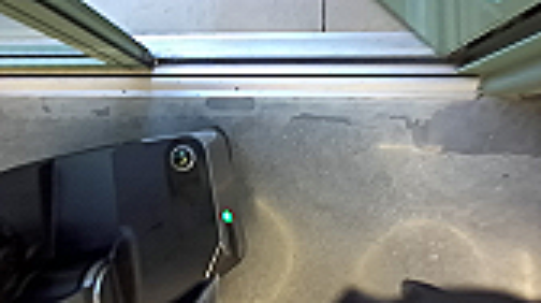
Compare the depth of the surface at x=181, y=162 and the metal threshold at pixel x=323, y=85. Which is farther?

The metal threshold at pixel x=323, y=85

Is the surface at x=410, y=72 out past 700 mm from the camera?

Yes

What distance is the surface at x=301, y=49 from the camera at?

Approx. 896 mm

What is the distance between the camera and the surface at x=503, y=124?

Approx. 856 mm

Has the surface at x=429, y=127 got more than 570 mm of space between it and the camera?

Yes

